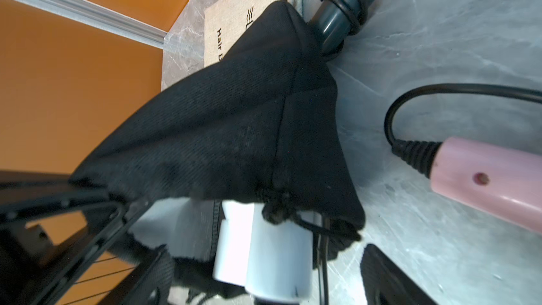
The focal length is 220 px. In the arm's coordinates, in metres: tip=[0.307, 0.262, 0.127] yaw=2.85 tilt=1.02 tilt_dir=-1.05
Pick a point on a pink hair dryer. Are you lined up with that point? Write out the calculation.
Pink hair dryer: pixel (521, 186)
Spot straight below the gripper: (278, 252)
Gap right in the picture ~ 0.077 m
Gap up in the picture ~ 0.029 m
Picture right, in the arm's axes = (cos(yaw), sin(yaw)) = (cos(2.85), sin(2.85)) = (-0.958, 0.287)
Picture up, in the arm's axes = (-sin(yaw), cos(yaw)) = (-0.287, -0.958)
Move = gap right * picture right + gap up * picture up = 0.077 * (-0.958, 0.287) + 0.029 * (-0.287, -0.958) = (-0.082, -0.006) m
New position = tip + move = (0.307, 0.262) + (-0.082, -0.006) = (0.225, 0.256) m
Distance to move = sqrt((-0.082)**2 + (-0.006)**2) = 0.082 m
Lined up (within 0.02 m)? 0.082 >= 0.02, so no
